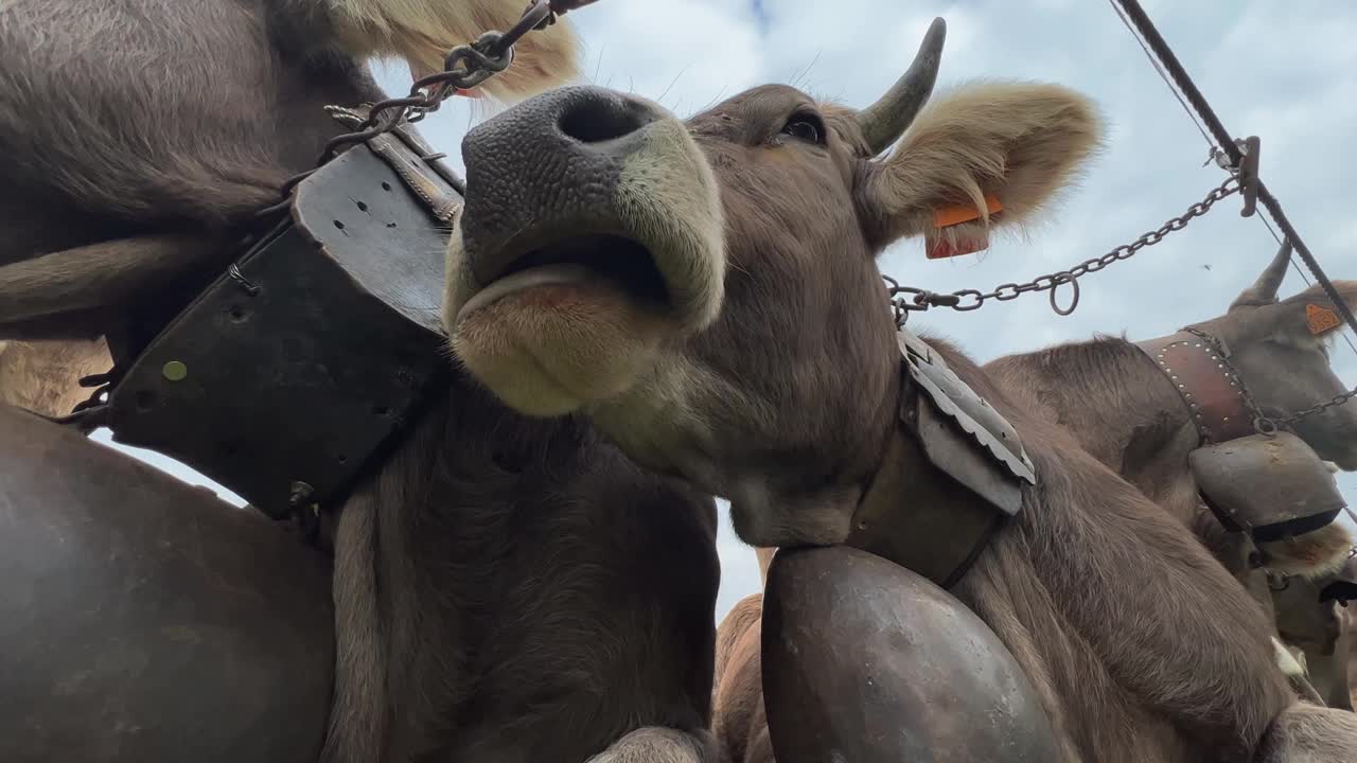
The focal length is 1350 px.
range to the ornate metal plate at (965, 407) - 1.161 metres
